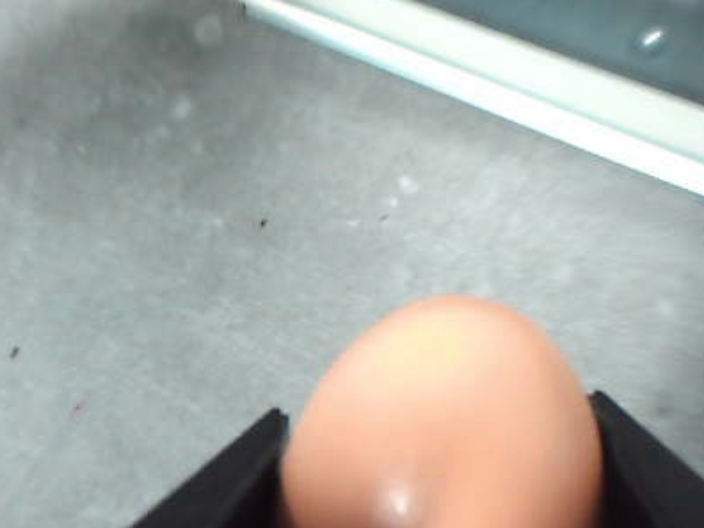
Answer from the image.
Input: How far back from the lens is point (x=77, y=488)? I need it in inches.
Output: 13.5 in
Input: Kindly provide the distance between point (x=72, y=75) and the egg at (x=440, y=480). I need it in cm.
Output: 39.4 cm
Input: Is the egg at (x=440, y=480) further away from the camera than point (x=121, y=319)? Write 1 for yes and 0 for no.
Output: 0
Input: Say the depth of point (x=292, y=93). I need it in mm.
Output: 394 mm
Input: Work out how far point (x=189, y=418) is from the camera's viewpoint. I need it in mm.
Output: 344 mm
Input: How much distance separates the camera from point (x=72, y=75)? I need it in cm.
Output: 42.6 cm
